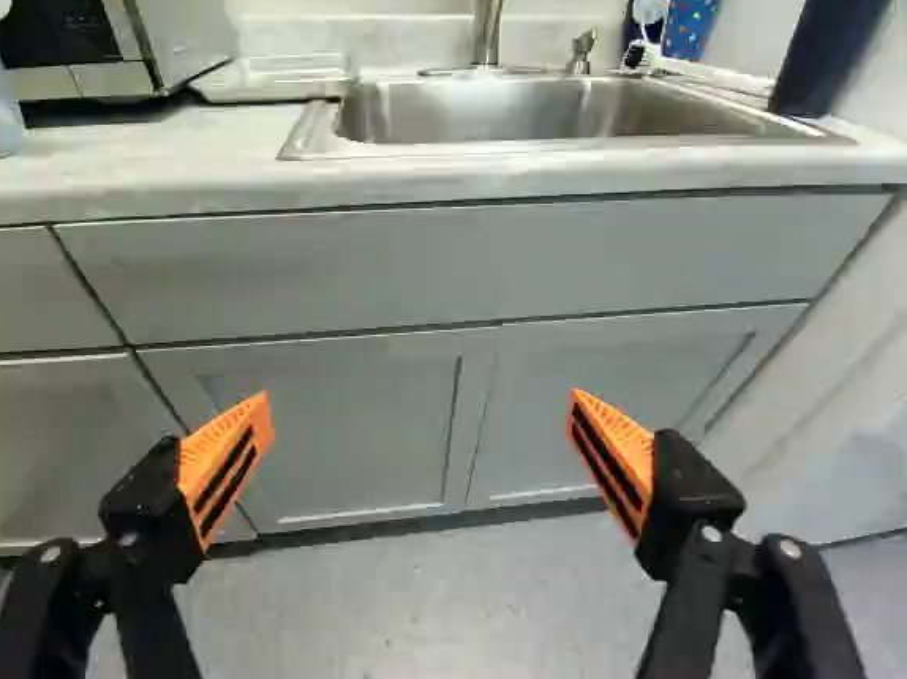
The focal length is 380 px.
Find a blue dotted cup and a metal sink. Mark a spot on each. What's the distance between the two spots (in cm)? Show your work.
Blue dotted cup: pixel (689, 19), depth ≈ 66.0 cm
Metal sink: pixel (526, 112), depth ≈ 75.0 cm
Difference in the image plane ≈ 29.9 cm
Depth difference = 75.0 − 66.0 = 9.0 cm
Total distance = √(difference in the image plane² + depth difference²) = √(29.9² + 9.0²) = 31.2 cm
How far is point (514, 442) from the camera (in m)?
0.67
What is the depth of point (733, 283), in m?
0.48
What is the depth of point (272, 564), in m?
0.81
